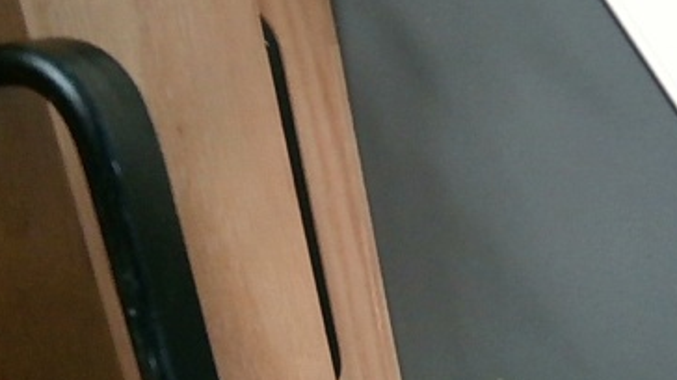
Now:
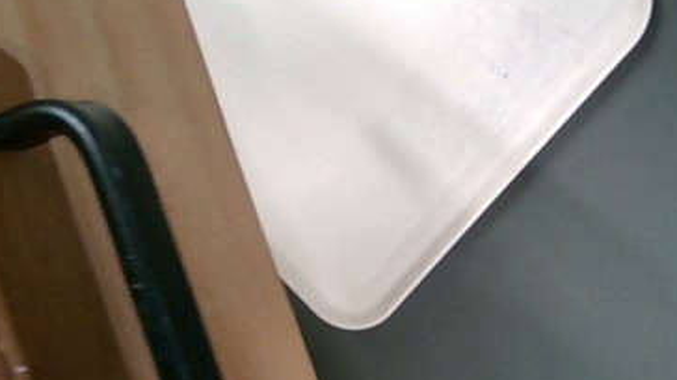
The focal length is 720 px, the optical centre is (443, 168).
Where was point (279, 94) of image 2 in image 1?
out of view
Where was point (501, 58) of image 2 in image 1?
out of view
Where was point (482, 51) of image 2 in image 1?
out of view
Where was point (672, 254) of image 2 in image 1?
out of view
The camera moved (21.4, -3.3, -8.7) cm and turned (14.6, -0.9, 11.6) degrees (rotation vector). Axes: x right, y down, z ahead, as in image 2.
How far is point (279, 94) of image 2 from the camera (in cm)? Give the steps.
Match in image 1: out of view, so can't triangulate
Depth by eye ≈ 43.1 cm
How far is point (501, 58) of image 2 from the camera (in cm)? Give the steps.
Match in image 1: out of view, so can't triangulate
Depth by eye ≈ 39.3 cm
